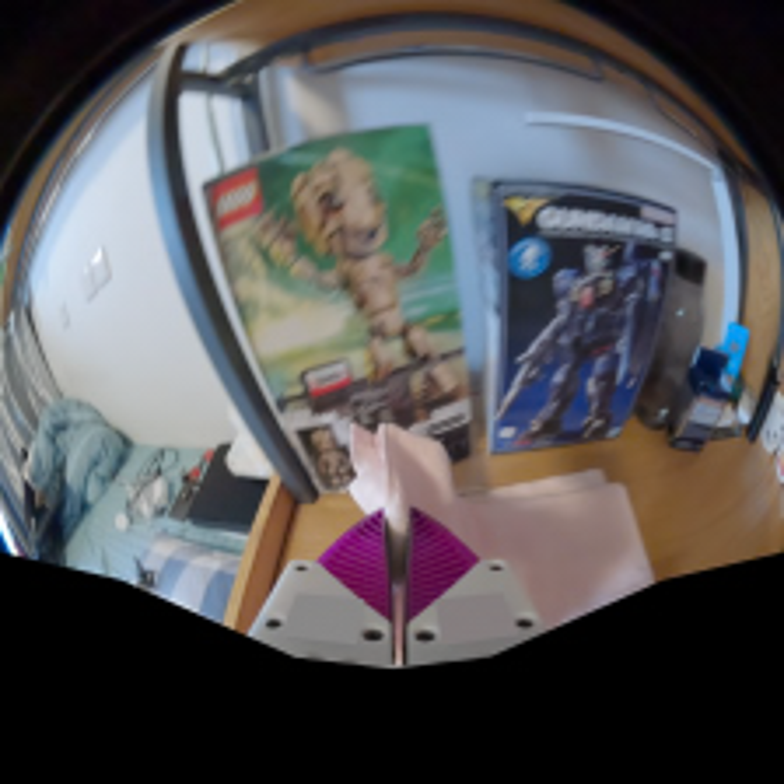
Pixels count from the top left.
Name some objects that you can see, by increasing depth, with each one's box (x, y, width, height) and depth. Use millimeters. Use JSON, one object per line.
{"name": "Gundam model kit box", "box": [483, 182, 193, 273], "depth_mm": 201}
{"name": "Gundam model kit box", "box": [203, 126, 269, 368], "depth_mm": 221}
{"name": "black laptop", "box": [182, 444, 88, 88], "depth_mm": 520}

